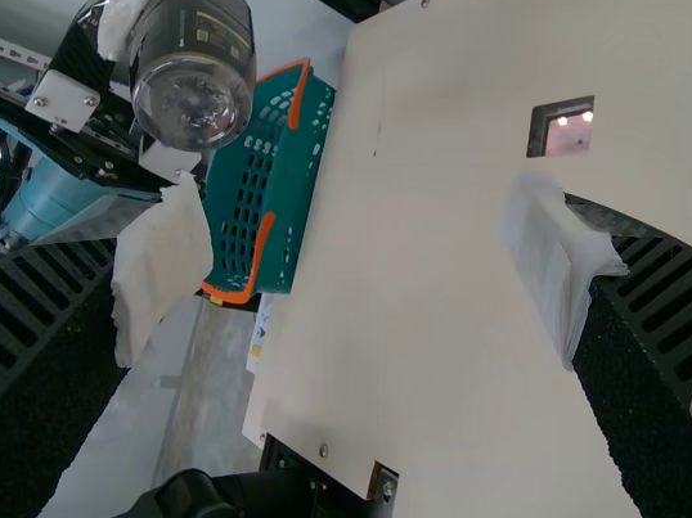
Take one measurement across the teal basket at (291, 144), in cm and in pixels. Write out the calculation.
True span ≈ 38.8 cm
Opposite edges: (232, 302), (287, 65)
Apparent span = √((287 − 232)² + (302 − 65)²) = 243 px
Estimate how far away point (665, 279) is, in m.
0.076
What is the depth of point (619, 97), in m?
0.408
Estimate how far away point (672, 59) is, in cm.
38.2
